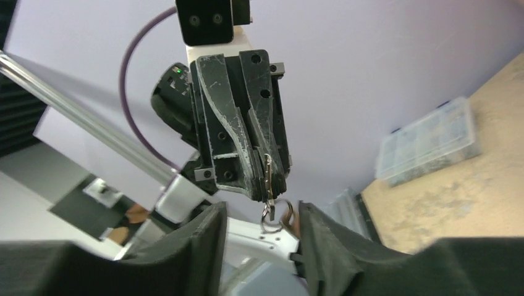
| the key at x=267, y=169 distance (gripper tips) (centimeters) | 1.9 |
